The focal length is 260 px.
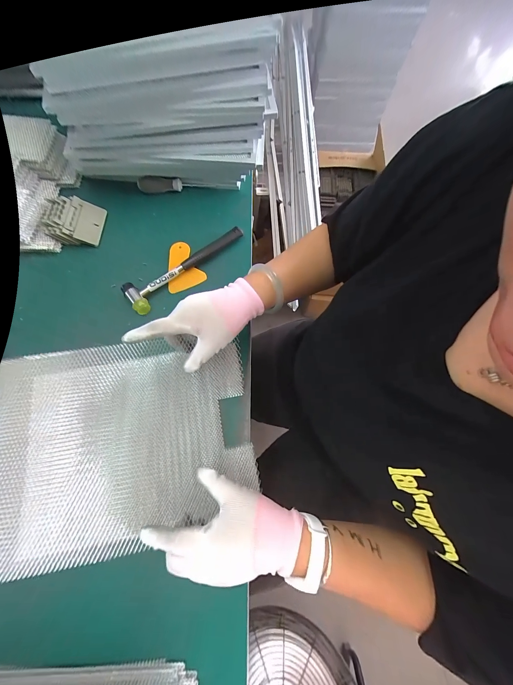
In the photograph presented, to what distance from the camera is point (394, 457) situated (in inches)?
9.67

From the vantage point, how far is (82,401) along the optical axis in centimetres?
35.9

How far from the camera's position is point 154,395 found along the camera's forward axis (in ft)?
1.27

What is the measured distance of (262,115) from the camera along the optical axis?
0.43 meters

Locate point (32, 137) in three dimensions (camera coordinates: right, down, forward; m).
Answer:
(-0.425, -0.389, 0.492)

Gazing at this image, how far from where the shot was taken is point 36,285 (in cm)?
48.3

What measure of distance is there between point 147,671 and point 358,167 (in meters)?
1.43

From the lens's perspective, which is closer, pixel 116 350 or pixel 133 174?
pixel 116 350

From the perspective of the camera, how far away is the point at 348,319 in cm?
29.5

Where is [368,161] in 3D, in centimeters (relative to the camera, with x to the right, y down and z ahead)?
(45.3, -73.3, 104.9)

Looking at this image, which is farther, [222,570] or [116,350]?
[116,350]

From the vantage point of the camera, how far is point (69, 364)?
0.36 meters

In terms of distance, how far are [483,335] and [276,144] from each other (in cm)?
95.1

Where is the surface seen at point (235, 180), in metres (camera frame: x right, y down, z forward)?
(-0.043, -0.329, 0.527)

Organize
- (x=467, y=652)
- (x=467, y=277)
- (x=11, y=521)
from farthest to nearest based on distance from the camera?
(x=11, y=521) > (x=467, y=652) > (x=467, y=277)

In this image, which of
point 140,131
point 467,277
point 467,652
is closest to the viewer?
point 467,277

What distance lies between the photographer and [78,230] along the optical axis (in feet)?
1.59

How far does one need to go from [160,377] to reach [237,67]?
0.48m

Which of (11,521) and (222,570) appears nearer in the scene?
(222,570)

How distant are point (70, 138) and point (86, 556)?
2.030 ft

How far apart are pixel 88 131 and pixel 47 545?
0.60 metres

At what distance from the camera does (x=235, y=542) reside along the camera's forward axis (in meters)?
0.26
